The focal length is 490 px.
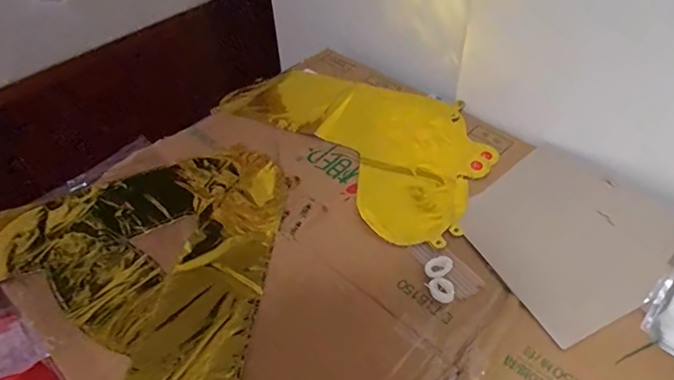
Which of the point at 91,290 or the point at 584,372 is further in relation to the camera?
the point at 91,290

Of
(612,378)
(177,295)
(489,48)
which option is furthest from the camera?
(489,48)

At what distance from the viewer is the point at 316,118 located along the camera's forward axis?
2.282 ft

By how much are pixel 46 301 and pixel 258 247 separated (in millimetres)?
229

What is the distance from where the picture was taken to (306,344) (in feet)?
1.513

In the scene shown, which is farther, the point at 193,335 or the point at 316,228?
the point at 316,228

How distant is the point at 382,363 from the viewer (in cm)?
44.9

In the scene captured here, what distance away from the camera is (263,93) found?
0.755 metres

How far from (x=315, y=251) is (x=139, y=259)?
0.643ft

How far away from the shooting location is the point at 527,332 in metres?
0.467

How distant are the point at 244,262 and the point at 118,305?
0.133m

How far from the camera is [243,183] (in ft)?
1.999

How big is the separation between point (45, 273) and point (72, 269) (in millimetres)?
32

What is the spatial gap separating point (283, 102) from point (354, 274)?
1.058 ft

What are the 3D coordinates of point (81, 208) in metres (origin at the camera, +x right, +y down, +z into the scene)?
(-0.313, 0.023, 0.602)

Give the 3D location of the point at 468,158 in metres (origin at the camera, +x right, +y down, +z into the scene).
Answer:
(0.169, -0.040, 0.631)

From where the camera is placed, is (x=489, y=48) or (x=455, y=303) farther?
(x=489, y=48)

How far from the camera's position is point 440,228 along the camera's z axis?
0.548 m

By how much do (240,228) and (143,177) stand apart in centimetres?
17.5

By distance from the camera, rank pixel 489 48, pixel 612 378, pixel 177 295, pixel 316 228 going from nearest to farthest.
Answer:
pixel 612 378
pixel 177 295
pixel 316 228
pixel 489 48

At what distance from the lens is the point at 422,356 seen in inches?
17.89

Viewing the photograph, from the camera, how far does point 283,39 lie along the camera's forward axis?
1.079m

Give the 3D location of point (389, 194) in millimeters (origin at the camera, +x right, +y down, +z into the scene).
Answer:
(63, 5, 590)
